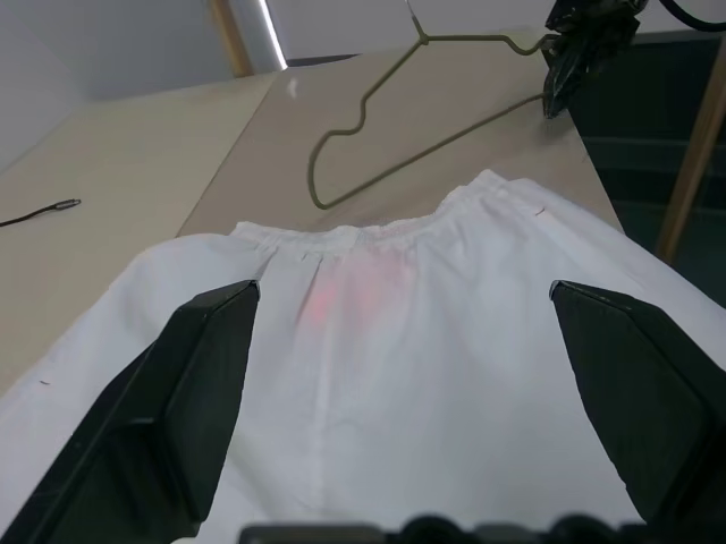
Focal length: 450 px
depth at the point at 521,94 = 20 in
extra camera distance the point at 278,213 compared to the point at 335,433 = 8 in
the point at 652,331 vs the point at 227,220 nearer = the point at 652,331
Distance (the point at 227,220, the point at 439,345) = 11 in
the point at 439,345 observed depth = 11 in
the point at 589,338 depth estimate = 4 in
